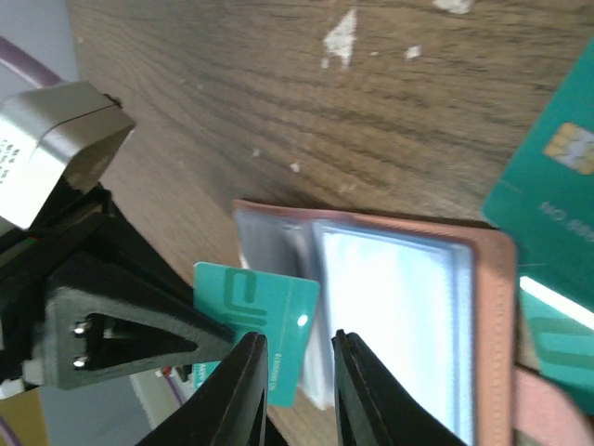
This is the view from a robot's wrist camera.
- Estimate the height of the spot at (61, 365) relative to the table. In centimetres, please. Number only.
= 10.9
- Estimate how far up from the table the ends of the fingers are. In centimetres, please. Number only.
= 5.6
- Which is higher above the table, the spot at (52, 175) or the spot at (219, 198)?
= spot at (52, 175)
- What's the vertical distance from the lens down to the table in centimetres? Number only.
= 10.3
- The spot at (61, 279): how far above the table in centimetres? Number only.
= 10.0
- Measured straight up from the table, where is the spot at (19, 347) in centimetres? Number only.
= 11.9
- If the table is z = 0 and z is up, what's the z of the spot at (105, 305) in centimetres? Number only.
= 8.9
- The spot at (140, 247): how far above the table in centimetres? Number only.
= 6.6
